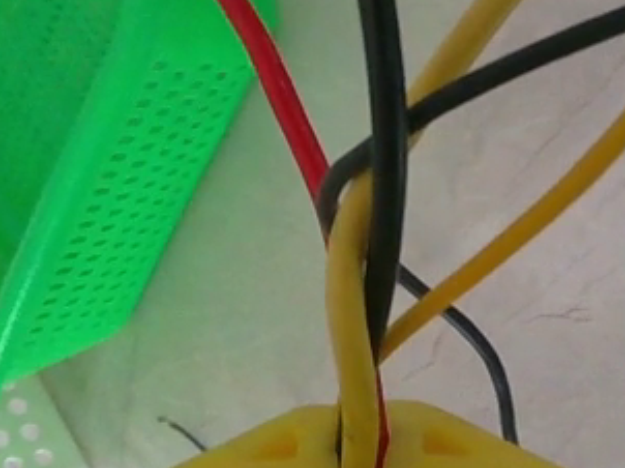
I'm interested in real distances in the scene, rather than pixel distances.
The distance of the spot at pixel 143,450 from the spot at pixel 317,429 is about 31.8 centimetres.
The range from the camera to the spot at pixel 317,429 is 8.6 centimetres.
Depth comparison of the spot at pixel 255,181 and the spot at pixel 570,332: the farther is the spot at pixel 255,181.
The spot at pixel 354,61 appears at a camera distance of 30.1 centimetres.
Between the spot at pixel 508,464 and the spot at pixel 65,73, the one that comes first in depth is the spot at pixel 508,464.
